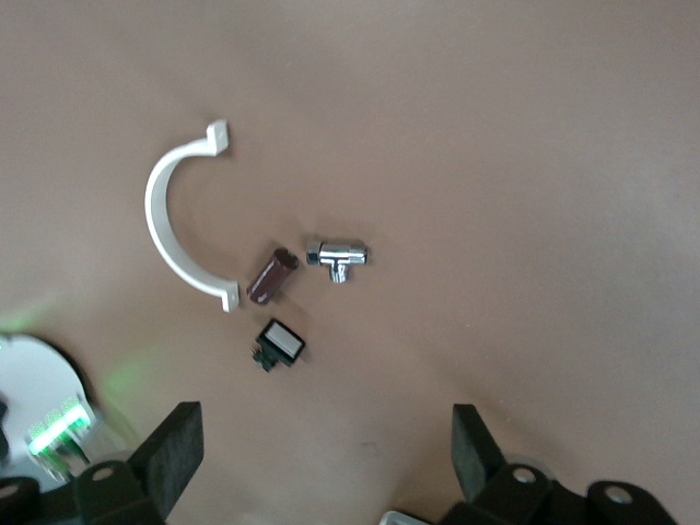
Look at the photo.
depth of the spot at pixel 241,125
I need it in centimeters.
40.2 cm

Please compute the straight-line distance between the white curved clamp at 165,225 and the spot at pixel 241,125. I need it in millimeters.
147 mm

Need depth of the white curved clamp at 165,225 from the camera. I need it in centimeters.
46.4 cm

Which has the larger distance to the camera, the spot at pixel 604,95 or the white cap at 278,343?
The white cap at 278,343

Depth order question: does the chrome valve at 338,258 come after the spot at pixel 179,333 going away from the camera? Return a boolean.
False

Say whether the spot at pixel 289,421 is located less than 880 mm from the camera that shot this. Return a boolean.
True

